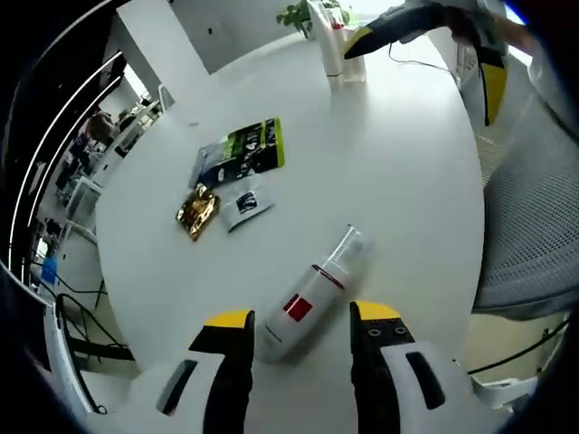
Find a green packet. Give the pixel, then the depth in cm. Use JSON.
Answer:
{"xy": [242, 150], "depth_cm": 26.2}

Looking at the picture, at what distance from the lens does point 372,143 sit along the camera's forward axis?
207 millimetres

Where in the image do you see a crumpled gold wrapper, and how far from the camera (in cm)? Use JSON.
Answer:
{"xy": [197, 212], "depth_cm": 22.7}

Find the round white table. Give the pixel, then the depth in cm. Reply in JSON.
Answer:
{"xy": [398, 171], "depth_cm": 17.8}

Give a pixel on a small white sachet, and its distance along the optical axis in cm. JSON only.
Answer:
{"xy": [246, 202], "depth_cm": 21.1}

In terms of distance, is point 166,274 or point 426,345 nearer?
point 426,345

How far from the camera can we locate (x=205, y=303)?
0.167m

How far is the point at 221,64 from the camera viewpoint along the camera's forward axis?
93.20 inches

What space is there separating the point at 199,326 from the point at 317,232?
155mm

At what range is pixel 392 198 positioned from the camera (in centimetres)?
16.6

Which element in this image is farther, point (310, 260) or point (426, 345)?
point (310, 260)

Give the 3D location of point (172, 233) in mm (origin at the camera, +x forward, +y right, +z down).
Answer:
(231, -171, 24)

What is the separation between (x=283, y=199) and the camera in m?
0.202

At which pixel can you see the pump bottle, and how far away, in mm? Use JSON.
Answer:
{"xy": [309, 301], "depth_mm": 119}

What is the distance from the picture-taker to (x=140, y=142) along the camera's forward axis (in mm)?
613

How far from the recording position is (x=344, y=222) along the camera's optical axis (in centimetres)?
17.0

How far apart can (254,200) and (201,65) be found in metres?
3.084

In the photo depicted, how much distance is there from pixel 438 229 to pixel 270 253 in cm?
15.9

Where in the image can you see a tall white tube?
(330,41)

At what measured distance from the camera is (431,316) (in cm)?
10.7

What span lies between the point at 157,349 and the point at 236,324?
19.3cm

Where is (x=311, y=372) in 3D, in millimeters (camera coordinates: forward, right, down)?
(114, 14, 122)

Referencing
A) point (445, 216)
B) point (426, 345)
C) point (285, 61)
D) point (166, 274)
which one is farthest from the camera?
point (285, 61)
